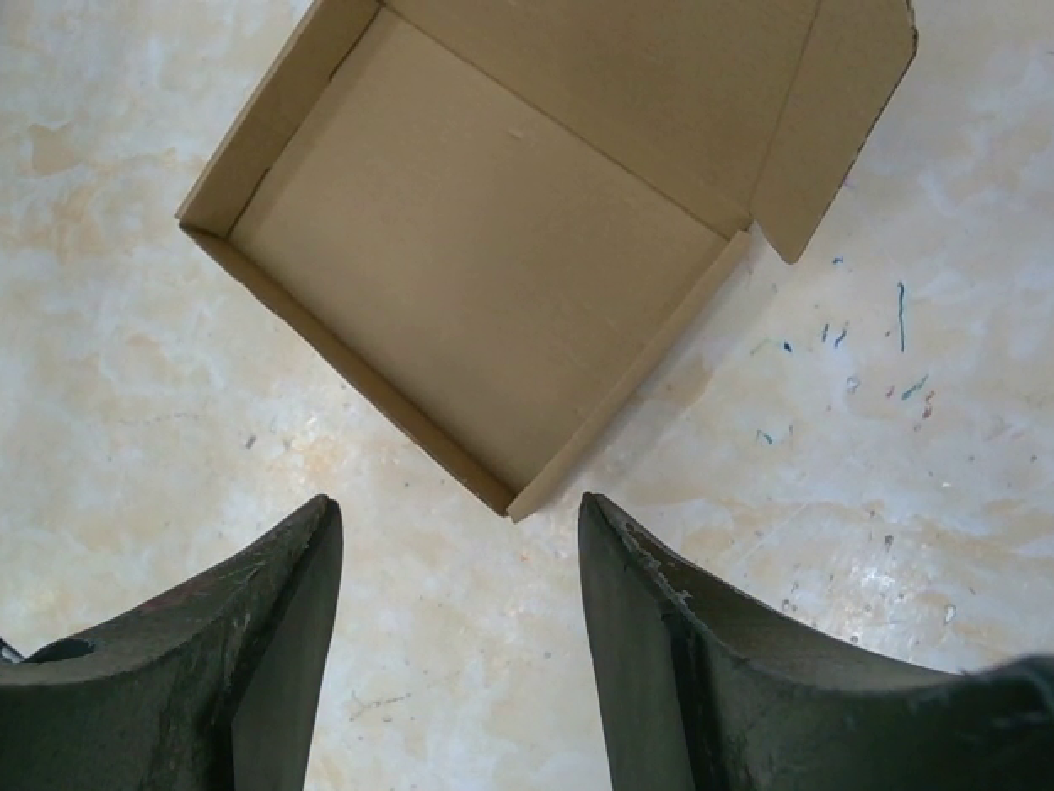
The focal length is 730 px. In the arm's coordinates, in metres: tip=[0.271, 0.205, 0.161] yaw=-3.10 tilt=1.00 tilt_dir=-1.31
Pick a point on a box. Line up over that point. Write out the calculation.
Box: at (501, 167)
Spot straight below the gripper: (582, 496)
Gap right in the image ≈ -0.031 m
Gap up in the image ≈ 0.135 m
Image right, in the arm's axes = (cos(yaw), sin(yaw)) = (cos(-3.10), sin(-3.10)) = (-0.999, -0.042)
Image up, in the arm's axes = (-sin(yaw), cos(yaw)) = (0.042, -0.999)
Move = gap right * image right + gap up * image up = -0.031 * (-0.999, -0.042) + 0.135 * (0.042, -0.999) = (0.037, -0.134) m
New position = tip + move = (0.271, 0.205) + (0.037, -0.134) = (0.308, 0.071) m
Length of the move = sqrt(0.037^2 + (-0.134)^2) = 0.139 m
Already lined up (within 0.02 m)? 0.139 >= 0.02, so no
